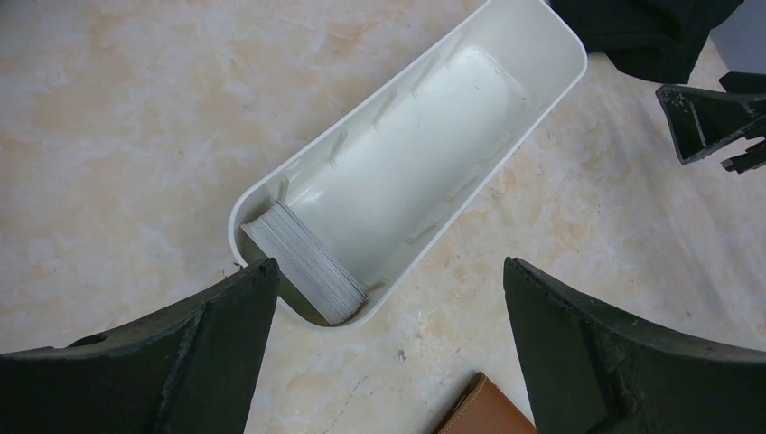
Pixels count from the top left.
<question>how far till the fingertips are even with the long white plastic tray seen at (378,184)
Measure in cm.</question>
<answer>Roughly 15.5 cm</answer>
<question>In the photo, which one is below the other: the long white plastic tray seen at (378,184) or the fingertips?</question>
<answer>The fingertips</answer>
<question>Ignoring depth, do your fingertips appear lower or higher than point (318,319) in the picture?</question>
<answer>Higher</answer>
